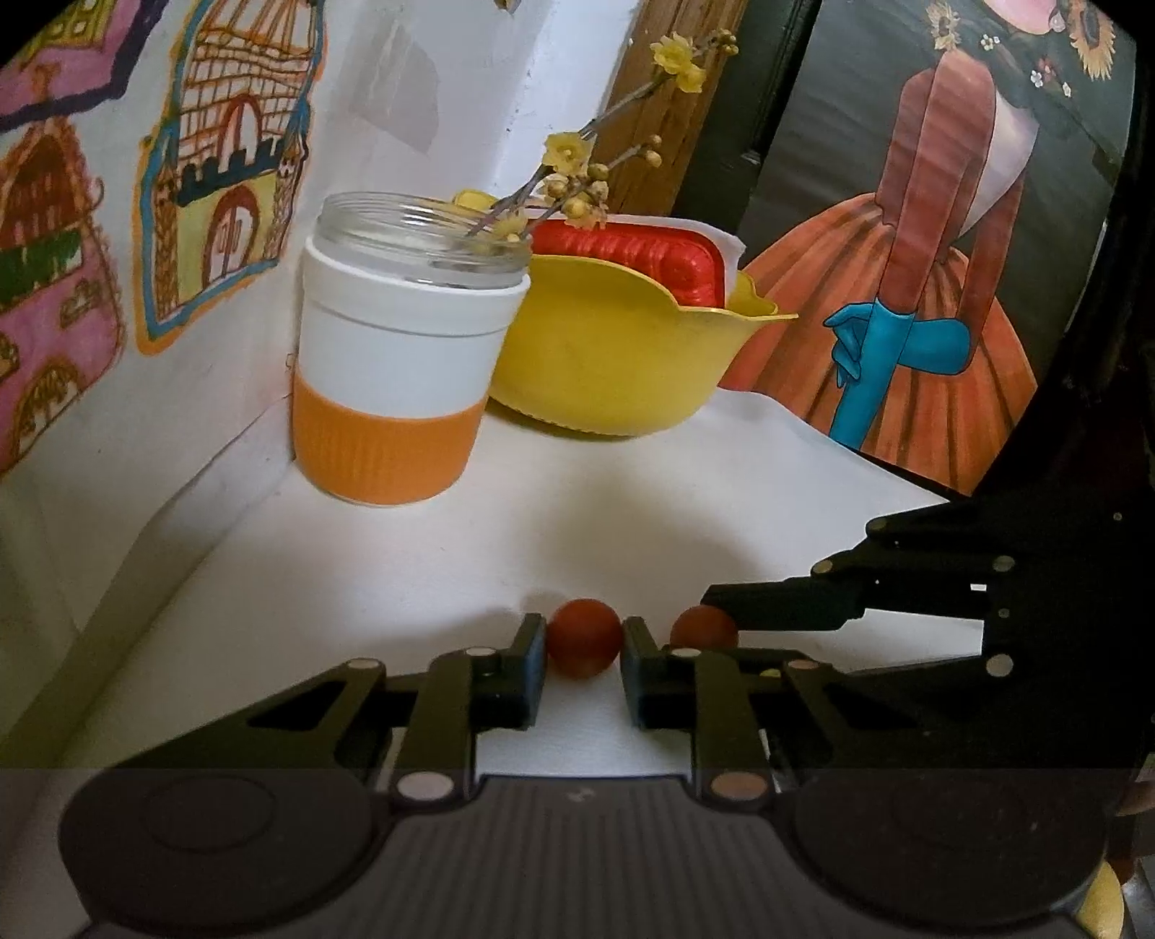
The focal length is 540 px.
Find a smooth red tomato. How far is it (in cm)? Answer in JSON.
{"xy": [583, 633], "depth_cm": 15.7}
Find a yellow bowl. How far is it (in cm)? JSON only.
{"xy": [599, 353], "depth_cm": 23.4}
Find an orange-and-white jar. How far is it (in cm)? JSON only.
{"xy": [411, 301], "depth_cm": 14.7}
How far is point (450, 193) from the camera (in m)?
0.29
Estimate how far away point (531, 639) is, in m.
0.13
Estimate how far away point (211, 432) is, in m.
0.14
